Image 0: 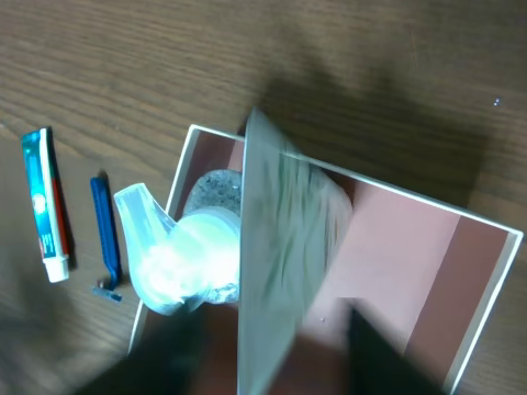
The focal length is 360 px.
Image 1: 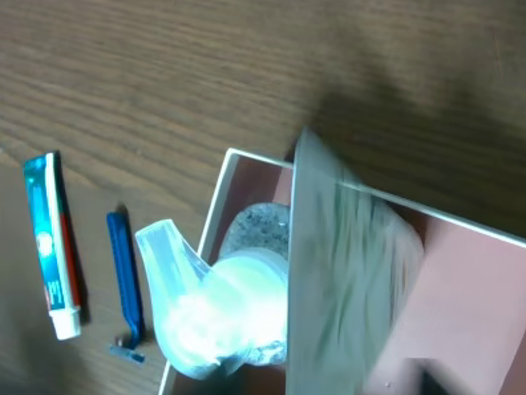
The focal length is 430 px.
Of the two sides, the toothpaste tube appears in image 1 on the left.
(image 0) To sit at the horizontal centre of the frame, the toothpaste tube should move right.
